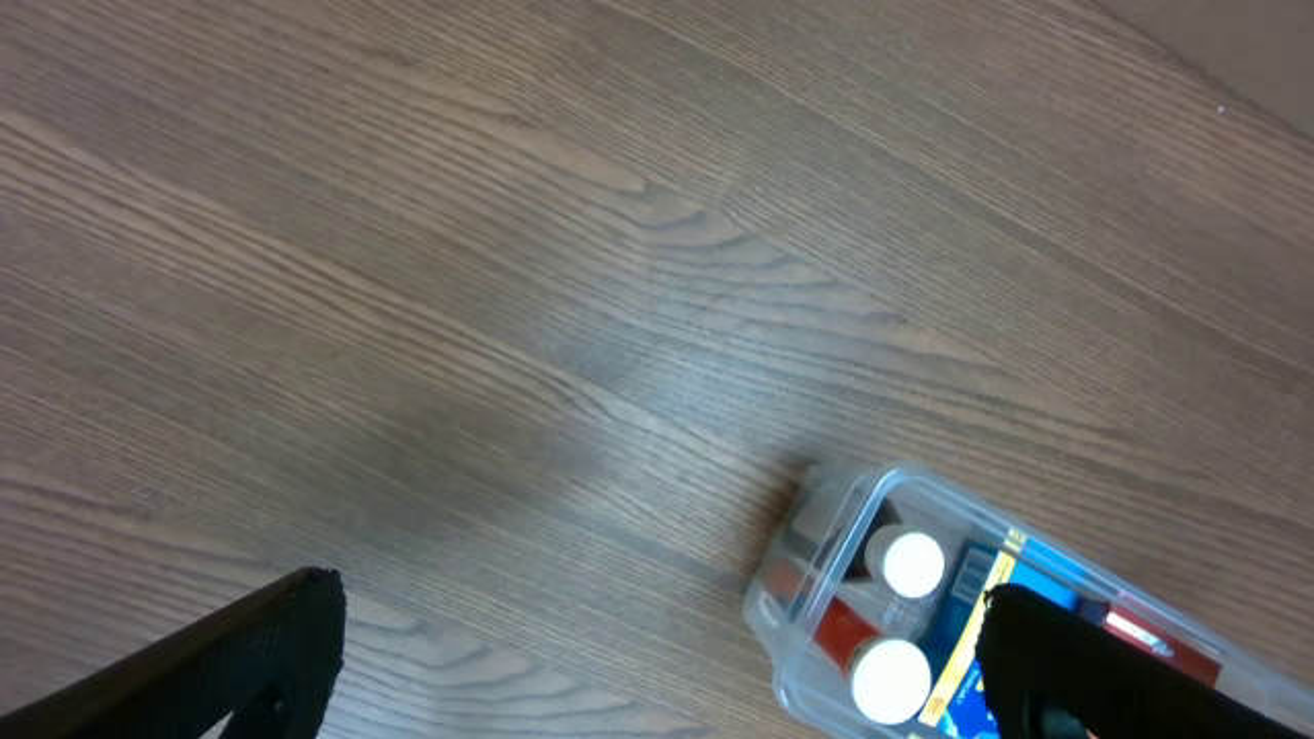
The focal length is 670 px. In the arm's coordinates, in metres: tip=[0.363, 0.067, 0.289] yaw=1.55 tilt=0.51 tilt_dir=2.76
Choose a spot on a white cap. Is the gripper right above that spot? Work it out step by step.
White cap: at (892, 668)
Spot straight below the gripper: (560, 436)
Gap right in the picture ≈ 0.129 m
Gap up in the picture ≈ -0.084 m
Picture right, in the arm's axes = (cos(yaw), sin(yaw)) = (cos(1.55), sin(1.55)) = (0.021, 1.000)
Picture up, in the arm's axes = (-sin(yaw), cos(yaw)) = (-1.000, 0.021)
Move = gap right × picture right + gap up × picture up = 0.129 × (0.021, 1.000) + (-0.084) × (-1.000, 0.021) = (0.087, 0.127) m
Goal = tip + move = (0.363, 0.067) + (0.087, 0.127) = (0.450, 0.194) m
Length of the move = √(0.087² + 0.127²) = 0.154 m
Lined up (within 0.02 m)? 0.154 ≥ 0.02, so no
